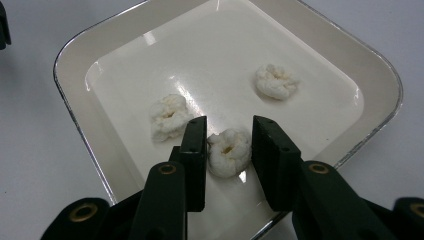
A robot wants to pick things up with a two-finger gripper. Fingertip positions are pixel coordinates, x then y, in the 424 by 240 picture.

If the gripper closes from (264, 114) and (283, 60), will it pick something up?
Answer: Yes

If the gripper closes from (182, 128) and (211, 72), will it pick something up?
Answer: No

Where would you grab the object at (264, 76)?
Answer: [[260, 112], [286, 60]]

